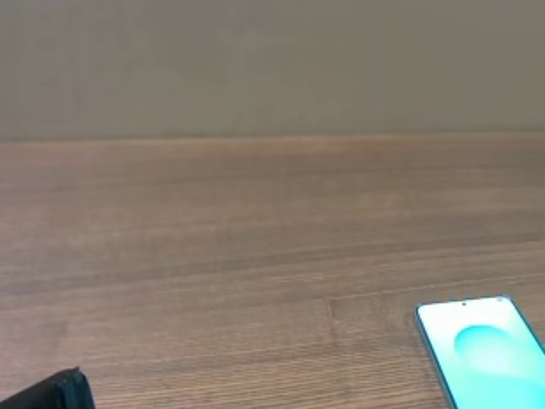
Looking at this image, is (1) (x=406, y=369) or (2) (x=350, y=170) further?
(2) (x=350, y=170)

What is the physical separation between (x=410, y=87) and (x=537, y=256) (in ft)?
0.859

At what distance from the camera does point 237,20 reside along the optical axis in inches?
22.38

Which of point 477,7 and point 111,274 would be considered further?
point 477,7

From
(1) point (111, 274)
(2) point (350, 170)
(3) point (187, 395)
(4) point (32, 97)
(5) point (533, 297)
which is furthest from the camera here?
(4) point (32, 97)

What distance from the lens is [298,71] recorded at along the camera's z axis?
0.597 metres

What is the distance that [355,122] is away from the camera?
2.065 feet

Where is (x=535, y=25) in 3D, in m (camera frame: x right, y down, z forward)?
(0.286, -0.197, 0.583)

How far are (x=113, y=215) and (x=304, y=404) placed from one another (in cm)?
24.7

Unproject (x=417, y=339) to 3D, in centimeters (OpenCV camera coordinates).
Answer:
(9.1, 8.5, 35.2)

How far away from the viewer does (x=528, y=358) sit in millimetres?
321

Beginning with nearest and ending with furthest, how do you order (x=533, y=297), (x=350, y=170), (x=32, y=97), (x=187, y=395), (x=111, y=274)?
(x=187, y=395) < (x=533, y=297) < (x=111, y=274) < (x=350, y=170) < (x=32, y=97)

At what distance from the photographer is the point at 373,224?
1.542 ft

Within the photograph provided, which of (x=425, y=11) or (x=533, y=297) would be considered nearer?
(x=533, y=297)

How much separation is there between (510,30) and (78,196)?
46.1cm

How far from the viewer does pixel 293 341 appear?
1.172ft

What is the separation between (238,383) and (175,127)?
0.350 meters

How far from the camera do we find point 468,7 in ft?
1.875

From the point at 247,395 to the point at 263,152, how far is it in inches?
12.28

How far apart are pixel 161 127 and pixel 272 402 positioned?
0.373m

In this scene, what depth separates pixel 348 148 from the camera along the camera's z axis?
599 mm

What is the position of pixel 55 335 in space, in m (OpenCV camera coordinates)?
(-0.127, 0.079, 0.372)

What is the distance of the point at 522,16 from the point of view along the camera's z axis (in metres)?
0.578
